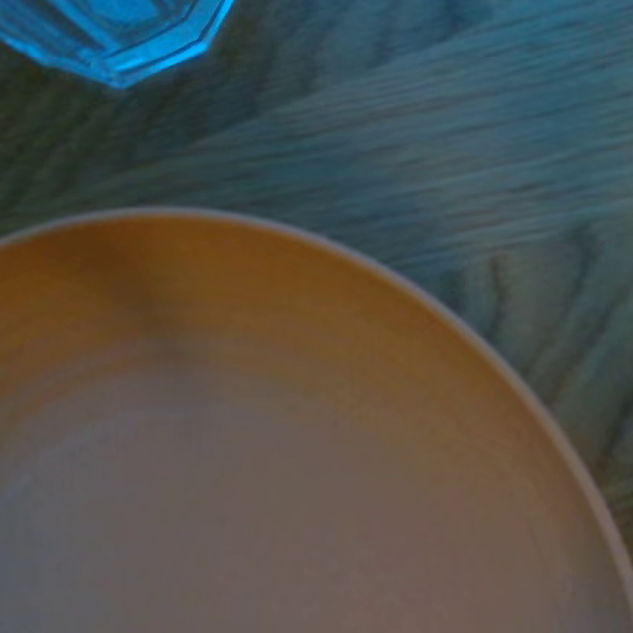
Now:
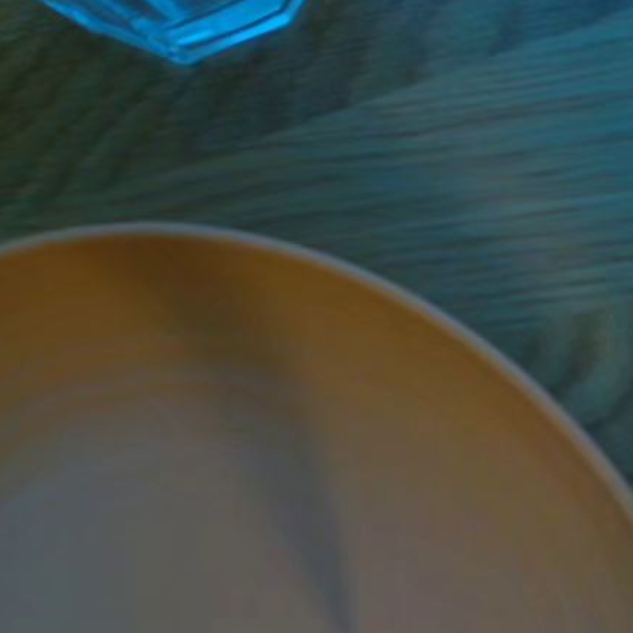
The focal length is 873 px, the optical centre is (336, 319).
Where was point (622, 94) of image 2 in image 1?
[472, 95]
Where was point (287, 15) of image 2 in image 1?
[204, 43]
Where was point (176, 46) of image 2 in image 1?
[114, 72]
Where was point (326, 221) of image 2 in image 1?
[243, 210]
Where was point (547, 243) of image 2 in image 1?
[421, 217]
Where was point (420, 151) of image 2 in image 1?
[316, 149]
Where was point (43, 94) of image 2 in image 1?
[2, 119]
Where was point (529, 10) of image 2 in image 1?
[397, 32]
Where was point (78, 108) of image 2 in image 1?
[32, 130]
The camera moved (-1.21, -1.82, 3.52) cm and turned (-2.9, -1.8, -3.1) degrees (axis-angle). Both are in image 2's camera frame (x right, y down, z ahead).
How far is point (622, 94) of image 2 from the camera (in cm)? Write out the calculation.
Match in image 1: (472, 95)
Lens distortion: small
With the camera's turn undone = (472, 95) rotated by (2.9, 1.8, 3.1) degrees = (516, 54)
Shift in x = 516 − 622 = -106 px
Pixels from centre = 516 − 336 = 180 px
Depth = (focal length × move right − pixels from centre × move ahead) ÷ shift = (873 × (-1.21) − 180 × 3.52) ÷ (-106) = (-1056.33 − 633.6) ÷ (-106) = -1689.93 ÷ (-106) = 15.9 cm
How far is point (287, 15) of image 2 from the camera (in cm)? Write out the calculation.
Match in image 1: (204, 43)
Lens distortion: small
With the camera's turn undone = (204, 43) rotated by (2.9, 1.8, 3.1) degrees = (246, -11)
Shift in x = 246 − 287 = -41 px
Pixels from centre = 246 − 336 = -90 px
Depth = (focal length × move right − pixels from centre × move ahead) ÷ shift = (873 × (-1.21) − (-90) × 3.52) ÷ (-41) = (-1056.33 − (-316.8)) ÷ (-41) = -739.53 ÷ (-41) = 18.0 cm
